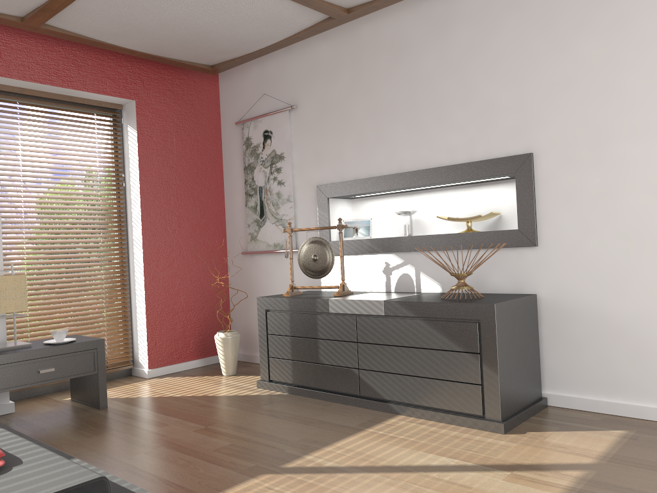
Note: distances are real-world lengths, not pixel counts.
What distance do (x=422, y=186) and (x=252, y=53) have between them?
5.39ft

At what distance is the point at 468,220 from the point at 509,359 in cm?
96

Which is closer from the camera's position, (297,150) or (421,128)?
(421,128)

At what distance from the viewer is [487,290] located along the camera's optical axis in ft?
10.8

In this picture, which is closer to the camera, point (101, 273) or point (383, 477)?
point (383, 477)

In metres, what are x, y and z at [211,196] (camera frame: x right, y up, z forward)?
(-0.99, 0.42, 4.80)

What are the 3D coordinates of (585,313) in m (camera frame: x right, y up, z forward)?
(1.33, -0.35, 2.95)

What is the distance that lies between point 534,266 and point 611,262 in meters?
0.39

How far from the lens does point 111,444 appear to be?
2.79 m

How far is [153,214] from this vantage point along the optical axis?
4380 millimetres

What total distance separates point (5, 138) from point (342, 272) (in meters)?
2.41

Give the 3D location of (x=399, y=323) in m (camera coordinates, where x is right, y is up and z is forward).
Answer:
(0.38, -0.41, 3.04)

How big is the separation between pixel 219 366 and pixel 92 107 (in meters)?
2.23

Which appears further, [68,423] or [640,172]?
[68,423]

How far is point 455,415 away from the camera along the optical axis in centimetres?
281

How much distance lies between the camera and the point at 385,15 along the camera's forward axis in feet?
12.2

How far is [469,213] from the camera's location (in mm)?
3642

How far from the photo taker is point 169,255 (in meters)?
4.48

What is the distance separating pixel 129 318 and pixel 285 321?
1463 millimetres

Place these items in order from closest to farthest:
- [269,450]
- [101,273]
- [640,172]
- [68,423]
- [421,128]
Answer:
[269,450] < [640,172] < [68,423] < [421,128] < [101,273]

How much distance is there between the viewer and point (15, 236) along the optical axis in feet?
12.5

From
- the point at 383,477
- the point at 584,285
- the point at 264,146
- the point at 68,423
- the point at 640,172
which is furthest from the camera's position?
the point at 264,146

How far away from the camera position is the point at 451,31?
11.2 ft
